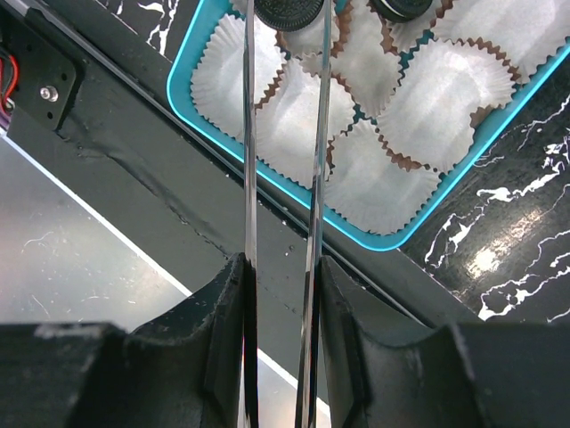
1. In a list sorted by increasing x-coordinate, would an object exactly at the image centre come after or before the blue tin at (392, 242)?
before
2. If you pull the white paper cups at (445, 80) toward the centre of the photo, on which side of it are you, left or right?
left
